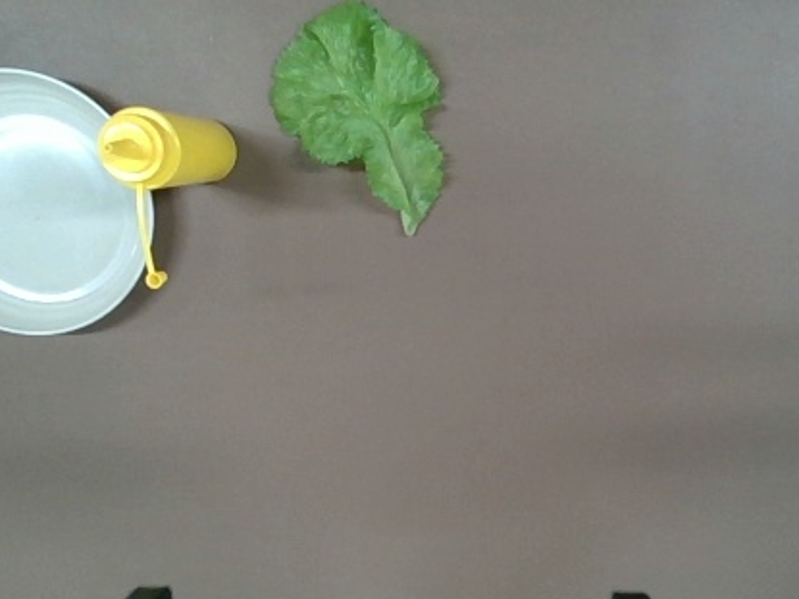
Determine the physical width of the green lettuce leaf at pixel [355, 83]. Report lengths in cm. About 14.1 centimeters, judging by the image.
Find the depth of the green lettuce leaf at pixel [355, 83]. Report lengths in cm. 55.4 centimeters or so.
